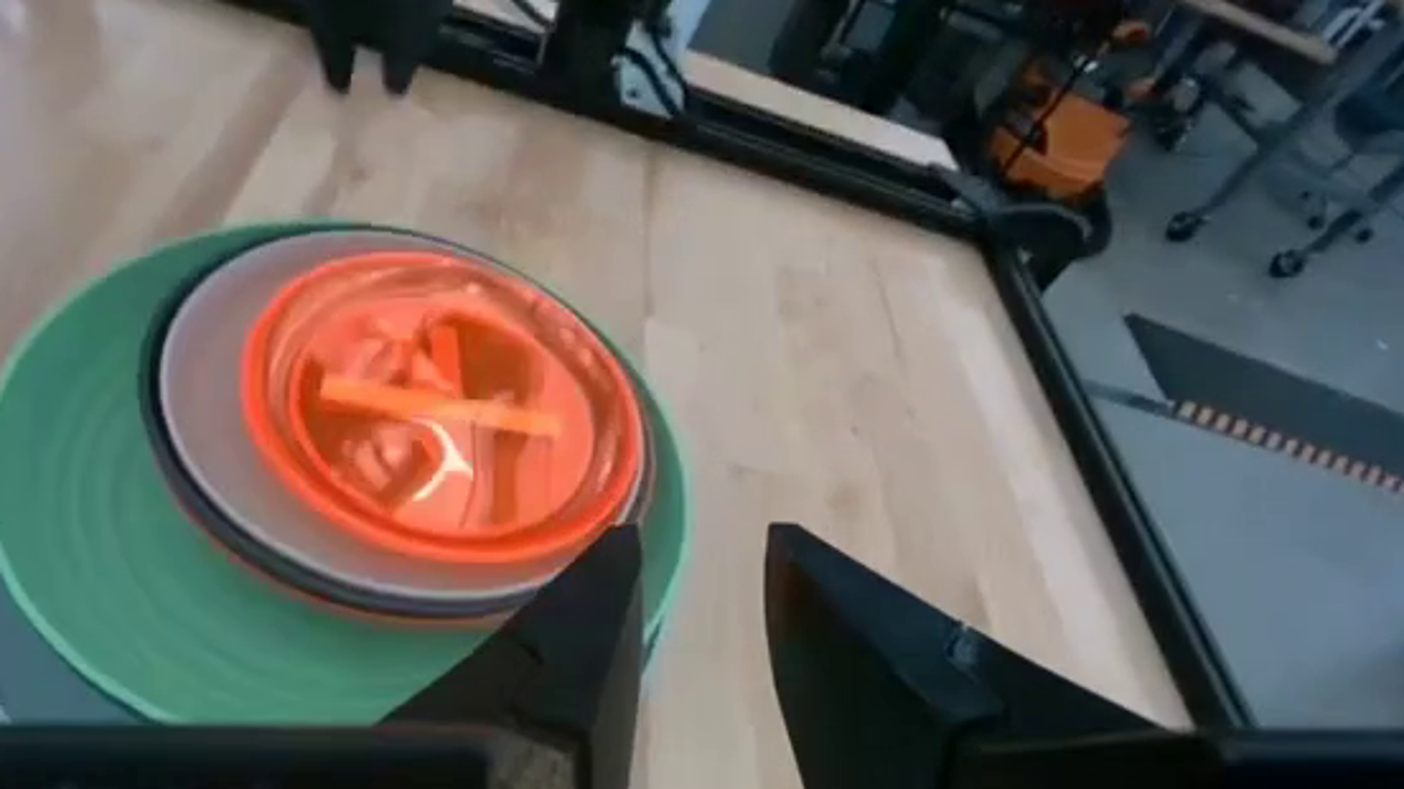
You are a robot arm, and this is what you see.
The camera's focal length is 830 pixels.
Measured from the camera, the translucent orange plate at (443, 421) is 32.8 cm away.
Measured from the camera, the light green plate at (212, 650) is 26.2 cm away.
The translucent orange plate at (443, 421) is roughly 15.3 cm across.
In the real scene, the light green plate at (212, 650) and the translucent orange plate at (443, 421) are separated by 11.6 cm, point to point.
